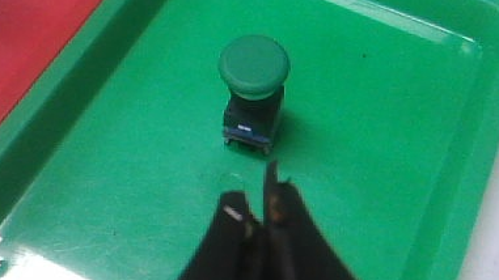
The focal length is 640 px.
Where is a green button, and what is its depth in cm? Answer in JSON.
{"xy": [254, 64], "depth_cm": 34.0}
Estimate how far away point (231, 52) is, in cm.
34.4
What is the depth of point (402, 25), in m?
0.45
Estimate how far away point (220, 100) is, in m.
0.41
